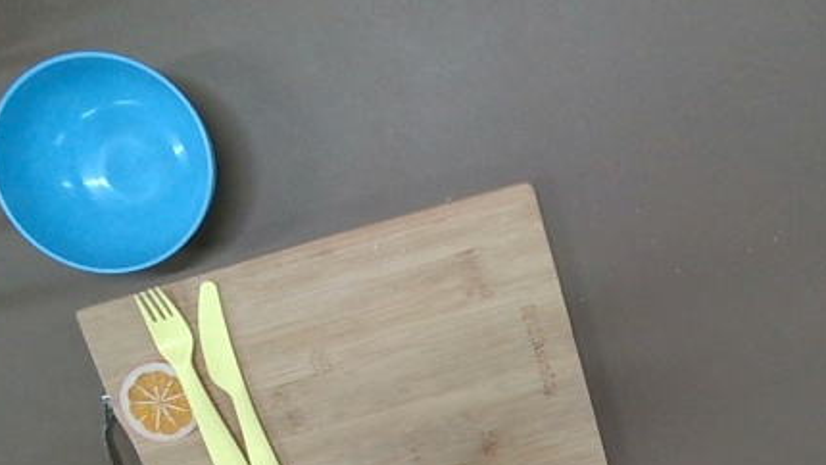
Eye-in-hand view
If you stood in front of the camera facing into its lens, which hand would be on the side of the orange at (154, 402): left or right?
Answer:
Right.
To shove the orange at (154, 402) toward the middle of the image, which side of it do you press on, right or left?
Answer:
Left.
